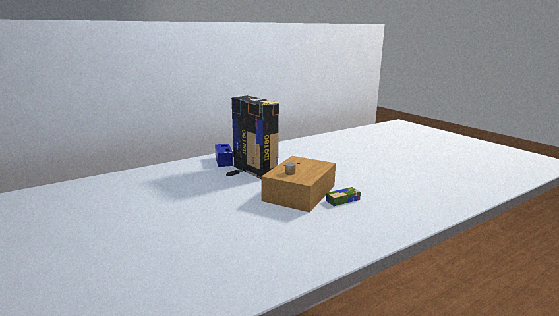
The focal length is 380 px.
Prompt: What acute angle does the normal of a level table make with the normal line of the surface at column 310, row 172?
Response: 0 degrees

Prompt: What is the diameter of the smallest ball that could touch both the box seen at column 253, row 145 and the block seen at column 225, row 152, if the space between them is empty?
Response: 0.9 cm

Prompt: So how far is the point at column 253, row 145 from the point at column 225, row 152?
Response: 11.7 cm

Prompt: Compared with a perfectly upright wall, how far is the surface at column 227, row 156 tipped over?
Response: 1 degree

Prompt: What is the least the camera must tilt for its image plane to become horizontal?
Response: 71 degrees

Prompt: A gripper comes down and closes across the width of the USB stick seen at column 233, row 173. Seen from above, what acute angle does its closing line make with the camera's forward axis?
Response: 47 degrees

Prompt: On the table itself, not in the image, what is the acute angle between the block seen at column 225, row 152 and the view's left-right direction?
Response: 76 degrees

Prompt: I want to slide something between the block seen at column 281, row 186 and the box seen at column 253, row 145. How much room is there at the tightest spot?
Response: 3.7 cm

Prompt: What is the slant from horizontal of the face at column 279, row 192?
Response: 90 degrees

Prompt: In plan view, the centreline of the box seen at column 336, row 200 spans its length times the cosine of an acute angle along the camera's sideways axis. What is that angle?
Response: 28 degrees

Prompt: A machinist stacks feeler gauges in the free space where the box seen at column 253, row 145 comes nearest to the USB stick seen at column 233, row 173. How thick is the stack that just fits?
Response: 0.6 cm

